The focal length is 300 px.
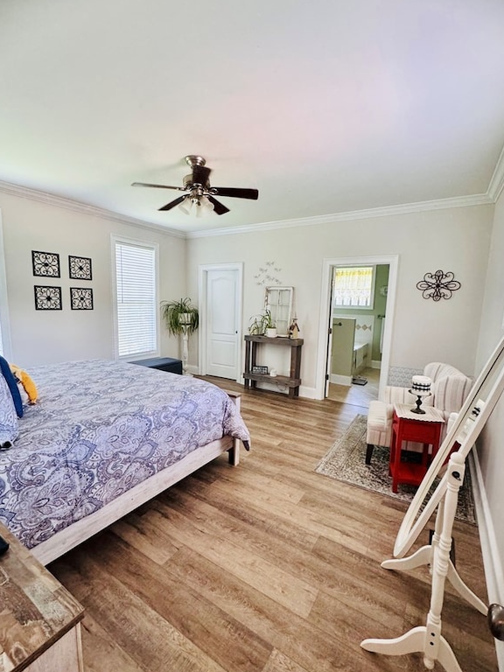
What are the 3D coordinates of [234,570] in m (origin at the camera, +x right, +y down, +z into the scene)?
(-0.10, 1.28, 1.61)

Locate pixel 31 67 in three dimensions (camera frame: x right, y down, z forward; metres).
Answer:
(-1.22, -1.48, 1.73)

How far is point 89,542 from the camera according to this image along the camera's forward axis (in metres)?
1.80

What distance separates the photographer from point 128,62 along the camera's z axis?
166 centimetres

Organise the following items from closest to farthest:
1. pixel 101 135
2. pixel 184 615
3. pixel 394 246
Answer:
pixel 184 615 < pixel 101 135 < pixel 394 246

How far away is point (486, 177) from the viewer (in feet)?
9.32

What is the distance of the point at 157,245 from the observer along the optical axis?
5.23m

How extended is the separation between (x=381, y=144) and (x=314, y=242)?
81.0 inches

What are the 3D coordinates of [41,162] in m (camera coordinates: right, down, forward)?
(-1.97, -1.62, 2.90)

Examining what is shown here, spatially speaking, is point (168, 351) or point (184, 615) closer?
point (184, 615)

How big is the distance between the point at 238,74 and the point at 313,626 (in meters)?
2.82

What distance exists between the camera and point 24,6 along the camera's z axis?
1.39 m

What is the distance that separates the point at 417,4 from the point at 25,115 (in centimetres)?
245

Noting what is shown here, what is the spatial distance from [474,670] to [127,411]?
2052mm

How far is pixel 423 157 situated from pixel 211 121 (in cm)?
175

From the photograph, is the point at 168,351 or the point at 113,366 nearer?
the point at 113,366

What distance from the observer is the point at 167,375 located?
286 centimetres

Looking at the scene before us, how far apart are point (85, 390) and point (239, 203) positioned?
275cm

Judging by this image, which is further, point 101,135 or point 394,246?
point 394,246

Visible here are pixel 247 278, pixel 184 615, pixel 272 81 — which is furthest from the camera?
pixel 247 278

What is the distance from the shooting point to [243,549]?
5.73 ft

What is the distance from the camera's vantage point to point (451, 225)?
11.4ft

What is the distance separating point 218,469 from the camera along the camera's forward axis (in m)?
2.61
